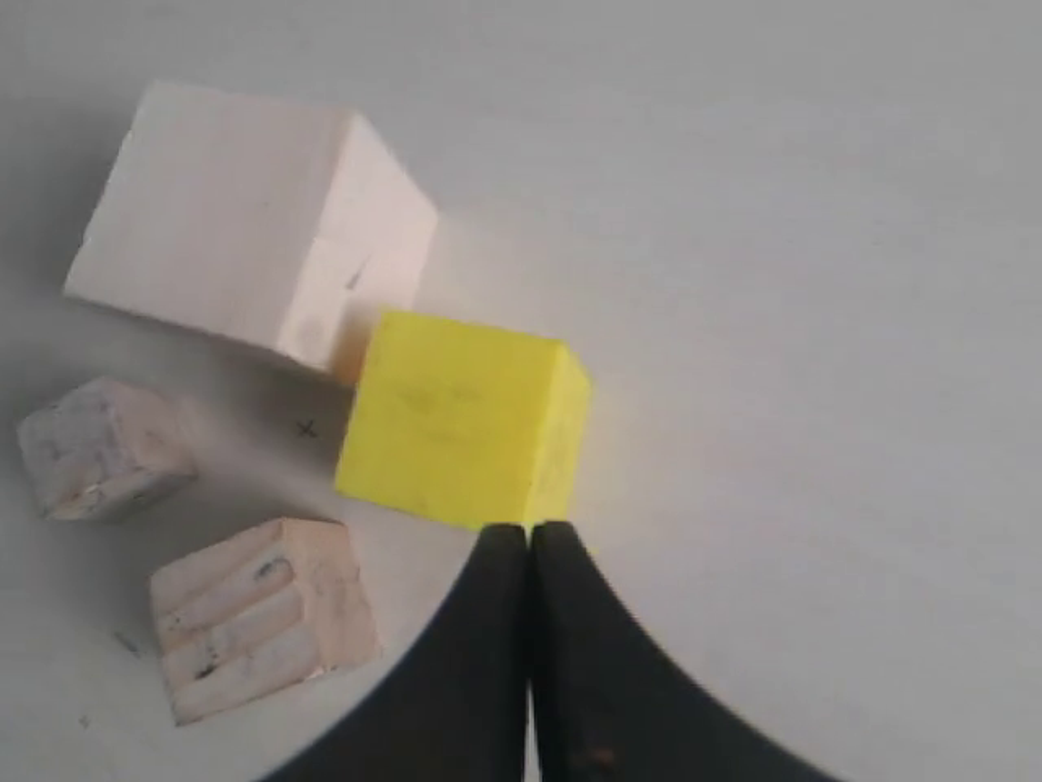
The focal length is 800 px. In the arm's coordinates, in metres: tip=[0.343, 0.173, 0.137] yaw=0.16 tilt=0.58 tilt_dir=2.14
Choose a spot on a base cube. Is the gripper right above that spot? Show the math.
Base cube: pixel (262, 611)
Where the gripper would land: (630, 541)
Error right in the picture ≈ -0.106 m
Error up in the picture ≈ -0.021 m
Picture right, in the arm's axes = (cos(yaw), sin(yaw)) = (cos(0.16), sin(0.16)) = (0.987, 0.159)
Picture up, in the arm's axes = (-sin(yaw), cos(yaw)) = (-0.159, 0.987)
Move = error right × picture right + error up × picture up = -0.106 × (0.987, 0.159) + (-0.021) × (-0.159, 0.987) = (-0.101, -0.038) m
Goal = tip + move = (0.343, 0.173) + (-0.101, -0.038) = (0.242, 0.135) m
Length of the move = √((-0.101)² + (-0.038)²) = 0.108 m
Lined up (within 0.02 m)? 0.108 ≥ 0.02, so no
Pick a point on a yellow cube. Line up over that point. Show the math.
Yellow cube: pixel (464, 432)
Where the gripper would land: (630, 541)
Error right in the picture ≈ -0.042 m
Error up in the picture ≈ 0.031 m
Picture right, in the arm's axes = (cos(yaw), sin(yaw)) = (cos(0.16), sin(0.16)) = (0.987, 0.159)
Picture up, in the arm's axes = (-sin(yaw), cos(yaw)) = (-0.159, 0.987)
Move = error right × picture right + error up × picture up = -0.042 × (0.987, 0.159) + 0.031 × (-0.159, 0.987) = (-0.046, 0.024) m
Goal = tip + move = (0.343, 0.173) + (-0.046, 0.024) = (0.297, 0.197) m
Length of the move = √((-0.046)² + 0.024²) = 0.052 m
Lined up already (within 0.02 m)? 0.052 ≥ 0.02, so no
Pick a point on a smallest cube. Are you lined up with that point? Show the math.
Smallest cube: pixel (103, 452)
Where the gripper would land: (630, 541)
Error right in the picture ≈ -0.180 m
Error up in the picture ≈ 0.027 m
Picture right, in the arm's axes = (cos(yaw), sin(yaw)) = (cos(0.16), sin(0.16)) = (0.987, 0.159)
Picture up, in the arm's axes = (-sin(yaw), cos(yaw)) = (-0.159, 0.987)
Move = error right × picture right + error up × picture up = -0.180 × (0.987, 0.159) + 0.027 × (-0.159, 0.987) = (-0.182, -0.002) m
Goal = tip + move = (0.343, 0.173) + (-0.182, -0.002) = (0.161, 0.171) m
Length of the move = √((-0.182)² + (-0.002)²) = 0.182 m
Lined up (within 0.02 m)? 0.182 ≥ 0.02, so no
